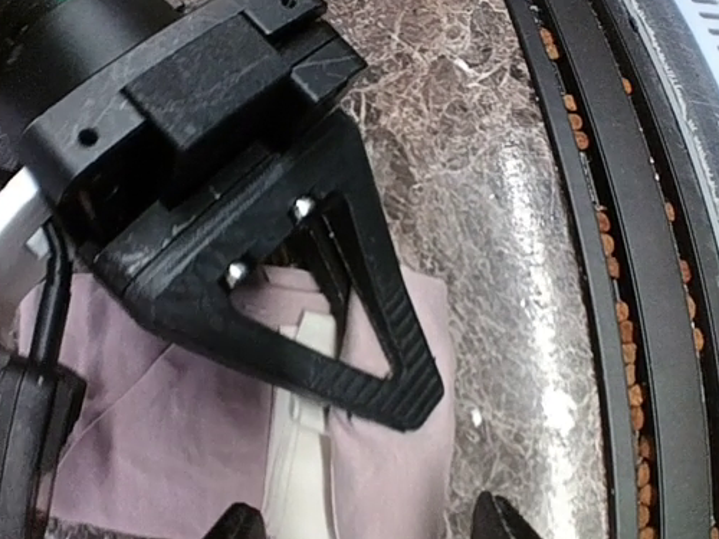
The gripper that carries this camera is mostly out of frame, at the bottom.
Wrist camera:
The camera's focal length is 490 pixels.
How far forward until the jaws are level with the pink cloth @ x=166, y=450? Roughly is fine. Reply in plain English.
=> 0.05 metres from the fingertips.
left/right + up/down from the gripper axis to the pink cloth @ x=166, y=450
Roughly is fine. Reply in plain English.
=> Move the gripper 0.07 metres to the left and 0.03 metres down.
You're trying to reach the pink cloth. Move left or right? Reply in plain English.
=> It's left for the pink cloth.
